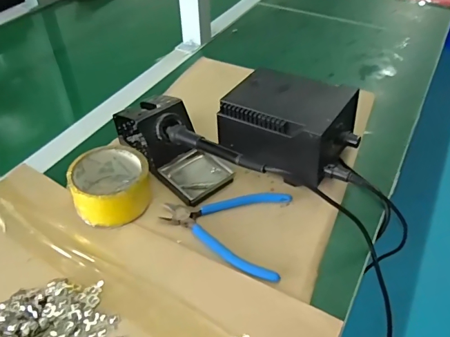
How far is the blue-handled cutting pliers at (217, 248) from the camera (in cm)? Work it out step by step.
Edges: (165, 203), (289, 202)
True span parallel to the image plane ≈ 13.6 cm
Apparent span = √((289 - 165)² + (203 - 202)²) = 124 px
Focal length ≈ 400 px
Depth = focal length × true span / apparent span = 400 × 13.6 / 124 = 43.9 cm
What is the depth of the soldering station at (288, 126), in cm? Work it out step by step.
Edges: (219, 101), (353, 129)
True span parallel to the image plane ≈ 17.2 cm
Apparent span = √((353 - 219)² + (129 - 101)²) = 137 px
Depth = focal length × true span / apparent span = 400 × 17.2 / 137 = 50.2 cm
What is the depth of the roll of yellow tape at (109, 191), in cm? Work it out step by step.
Edges: (67, 185), (150, 185)
True span parallel to the image plane ≈ 9.5 cm
Apparent span = 150 - 67 = 83 px
Depth = focal length × true span / apparent span = 400 × 9.5 / 83 = 45.8 cm
